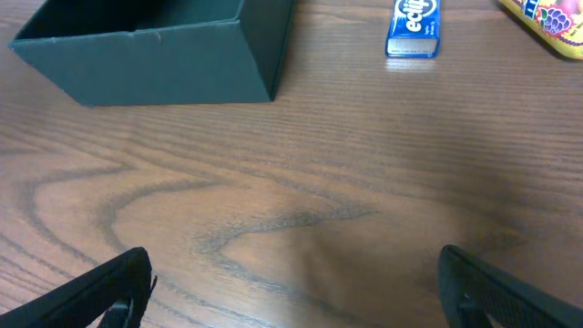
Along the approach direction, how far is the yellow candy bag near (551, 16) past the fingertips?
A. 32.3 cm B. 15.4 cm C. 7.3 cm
B
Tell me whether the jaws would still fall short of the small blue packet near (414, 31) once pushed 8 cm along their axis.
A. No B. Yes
B
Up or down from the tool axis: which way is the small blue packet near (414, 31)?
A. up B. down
A
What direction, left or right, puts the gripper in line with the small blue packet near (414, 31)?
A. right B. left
A
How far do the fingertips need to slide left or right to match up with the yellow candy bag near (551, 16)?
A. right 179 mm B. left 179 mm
A
